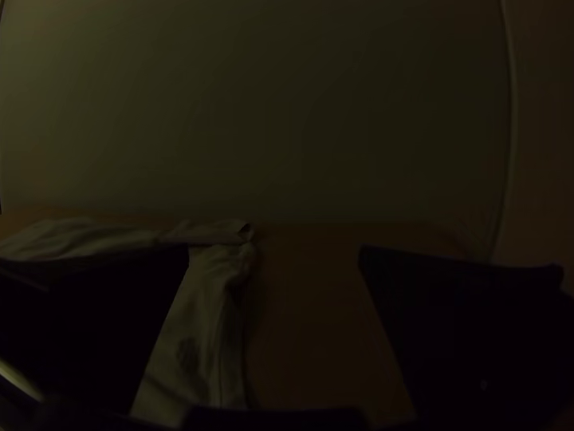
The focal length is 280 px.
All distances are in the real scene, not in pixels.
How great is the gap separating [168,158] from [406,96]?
1.786 ft

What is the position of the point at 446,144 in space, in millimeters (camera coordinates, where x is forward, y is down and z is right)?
(533, -149, 367)

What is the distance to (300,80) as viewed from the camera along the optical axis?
0.502 metres

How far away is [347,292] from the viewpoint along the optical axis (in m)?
0.334

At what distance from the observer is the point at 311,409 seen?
0.177m

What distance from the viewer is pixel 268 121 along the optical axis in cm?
53.6

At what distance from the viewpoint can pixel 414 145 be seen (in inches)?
21.20

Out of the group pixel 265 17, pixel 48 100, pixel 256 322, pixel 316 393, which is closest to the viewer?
pixel 316 393

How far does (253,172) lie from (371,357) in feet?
1.454

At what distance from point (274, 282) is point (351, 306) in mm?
109

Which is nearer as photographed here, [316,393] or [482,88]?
[316,393]

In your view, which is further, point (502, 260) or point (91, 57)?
point (502, 260)

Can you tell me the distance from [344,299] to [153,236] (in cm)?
36.1

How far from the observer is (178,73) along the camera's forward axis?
50.4cm

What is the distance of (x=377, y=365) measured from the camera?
0.217 metres

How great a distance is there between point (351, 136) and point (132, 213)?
0.563 meters

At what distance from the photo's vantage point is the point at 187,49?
482mm

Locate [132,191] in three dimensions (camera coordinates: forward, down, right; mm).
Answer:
(608, -52, -385)

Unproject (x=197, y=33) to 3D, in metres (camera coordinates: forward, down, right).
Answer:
(0.469, -0.384, -0.191)

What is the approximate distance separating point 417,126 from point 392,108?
6.9 centimetres

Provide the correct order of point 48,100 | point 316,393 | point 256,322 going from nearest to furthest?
point 316,393, point 256,322, point 48,100

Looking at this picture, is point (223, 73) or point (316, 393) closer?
point (316, 393)

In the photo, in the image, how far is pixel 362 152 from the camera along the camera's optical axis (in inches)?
21.64
